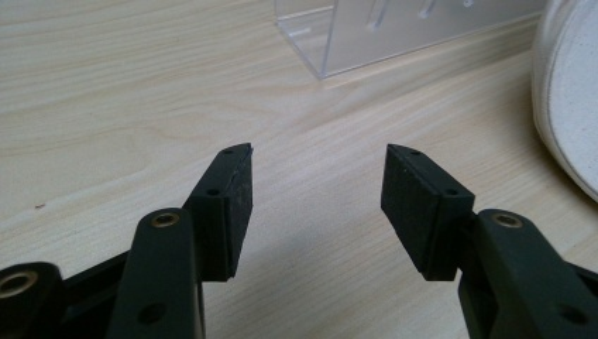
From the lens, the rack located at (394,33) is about 18.4 cm away.
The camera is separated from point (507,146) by 17.3 cm.
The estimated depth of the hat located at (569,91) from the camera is 15.6 cm.
